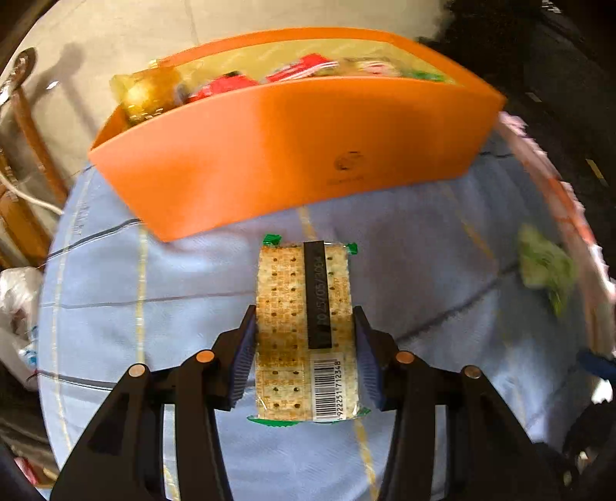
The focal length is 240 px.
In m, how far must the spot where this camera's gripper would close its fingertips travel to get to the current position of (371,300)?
0.053

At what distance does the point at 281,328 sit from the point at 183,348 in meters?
0.088

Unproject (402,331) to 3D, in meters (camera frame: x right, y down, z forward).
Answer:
(0.067, 0.052, 0.146)

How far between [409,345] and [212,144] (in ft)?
0.561

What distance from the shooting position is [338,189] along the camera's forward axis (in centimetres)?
17.4

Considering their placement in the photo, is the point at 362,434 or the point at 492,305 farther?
the point at 492,305

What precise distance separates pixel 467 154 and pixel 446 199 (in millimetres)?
50

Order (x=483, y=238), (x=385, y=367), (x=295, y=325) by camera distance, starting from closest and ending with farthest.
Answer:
(x=385, y=367) → (x=295, y=325) → (x=483, y=238)

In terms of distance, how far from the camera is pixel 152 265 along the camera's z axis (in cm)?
16.7

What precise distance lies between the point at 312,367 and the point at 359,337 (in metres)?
0.025

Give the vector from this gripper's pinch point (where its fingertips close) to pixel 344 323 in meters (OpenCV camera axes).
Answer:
(0.019, -0.003, -0.025)

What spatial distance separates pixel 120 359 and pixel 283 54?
36.4 centimetres

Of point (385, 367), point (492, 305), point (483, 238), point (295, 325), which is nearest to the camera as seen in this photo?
point (385, 367)

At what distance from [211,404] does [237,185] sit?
123mm

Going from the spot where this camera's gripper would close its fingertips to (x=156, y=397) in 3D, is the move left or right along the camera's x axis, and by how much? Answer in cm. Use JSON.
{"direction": "left", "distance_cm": 5.1}

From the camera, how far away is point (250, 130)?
10.6cm

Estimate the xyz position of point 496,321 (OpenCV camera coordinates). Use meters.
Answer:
(0.158, 0.055, 0.142)

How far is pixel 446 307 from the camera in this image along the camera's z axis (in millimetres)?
151

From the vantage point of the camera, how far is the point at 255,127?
0.105 metres

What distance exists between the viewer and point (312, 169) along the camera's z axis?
147 mm

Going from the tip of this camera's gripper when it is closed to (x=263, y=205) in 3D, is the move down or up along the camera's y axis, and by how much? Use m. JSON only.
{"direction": "up", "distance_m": 0.070}

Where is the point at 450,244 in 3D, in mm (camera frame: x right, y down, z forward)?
(124, -8, 174)

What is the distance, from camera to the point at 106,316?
146mm

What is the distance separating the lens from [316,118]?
11.0 cm

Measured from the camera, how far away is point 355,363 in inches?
3.86

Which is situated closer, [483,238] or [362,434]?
[362,434]
